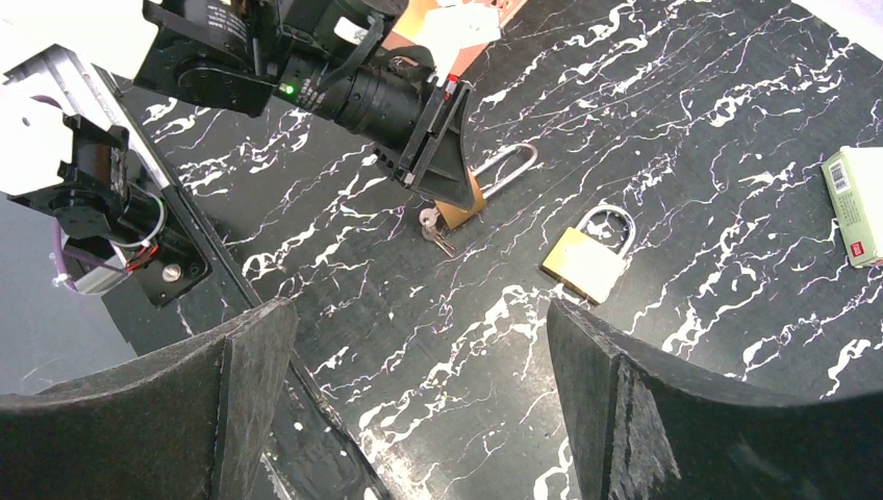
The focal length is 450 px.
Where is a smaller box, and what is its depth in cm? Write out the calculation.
Pixel: (854, 167)
Edges: (852, 148), (852, 265)
Size in the image = 265 - 148 = 117 px
True size: about 11.4 cm
Depth = focal length * true size / size in the image = 450 * 11.4 / 117 = 43.8 cm
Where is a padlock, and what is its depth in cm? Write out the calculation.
Pixel: (580, 263)
Edges: (568, 228), (624, 268)
Size in the image = sqrt((624 - 568)^2 + (268 - 228)^2) = 69 px
True size: about 6.6 cm
Depth = focal length * true size / size in the image = 450 * 6.6 / 69 = 43.0 cm
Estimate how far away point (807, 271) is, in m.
0.44
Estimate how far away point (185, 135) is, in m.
0.54
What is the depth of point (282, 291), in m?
0.47
